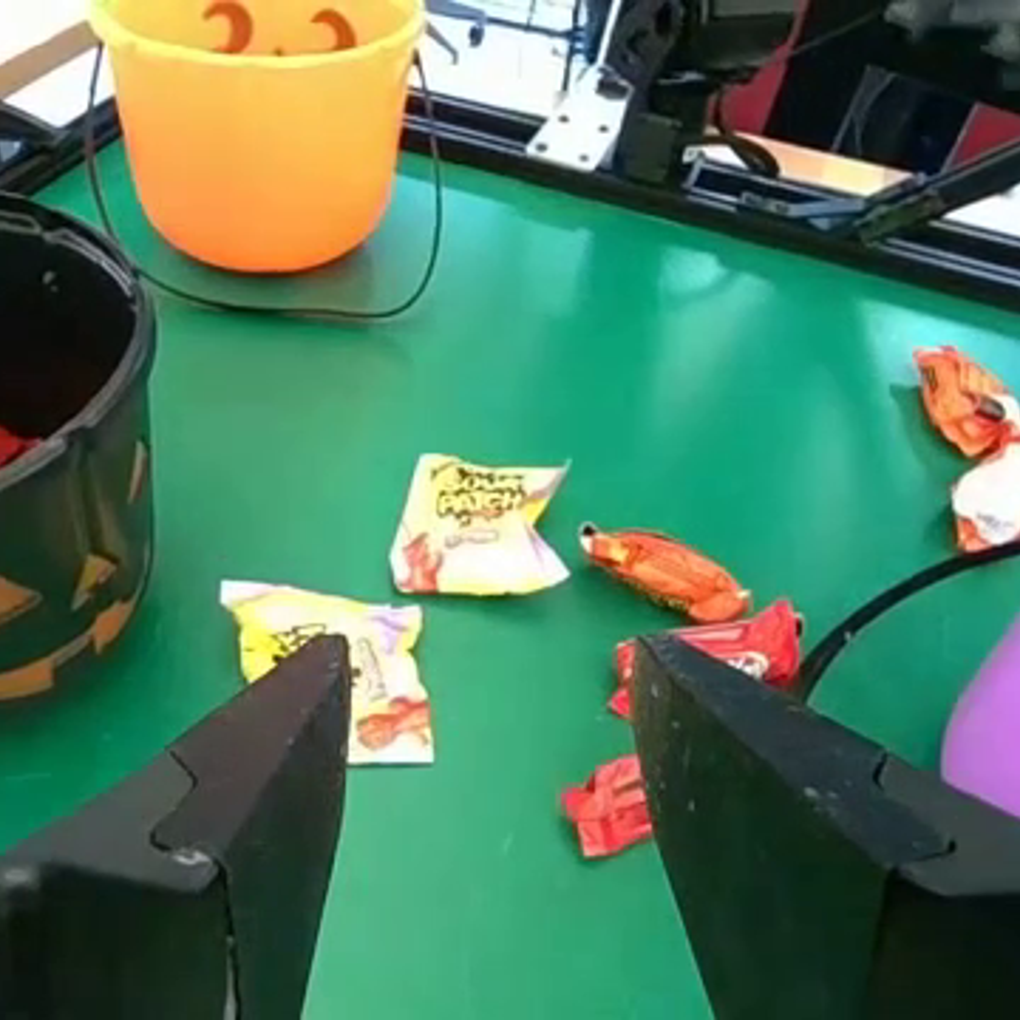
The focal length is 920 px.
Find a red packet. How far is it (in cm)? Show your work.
Location: (604, 806)
Opposite edges: (595, 771), (626, 844)
Span in the image = √((626 - 595)² + (844 - 771)²) = 79 px
Actual span ≈ 2.6 cm
Depth = focal length × actual span / span in the image = 920 × 2.6 / 79 = 30.3 cm
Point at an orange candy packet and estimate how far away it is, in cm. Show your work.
Location: (661, 568)
Opposite edges: (581, 529), (746, 611)
Span in the image = √((746 - 581)² + (611 - 529)²) = 184 px
Actual span ≈ 7.5 cm
Depth = focal length × actual span / span in the image = 920 × 7.5 / 184 = 37.5 cm
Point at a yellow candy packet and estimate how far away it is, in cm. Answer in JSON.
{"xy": [471, 551], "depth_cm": 38.6}
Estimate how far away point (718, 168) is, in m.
0.64
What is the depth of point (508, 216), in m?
0.61
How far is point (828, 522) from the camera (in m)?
0.43
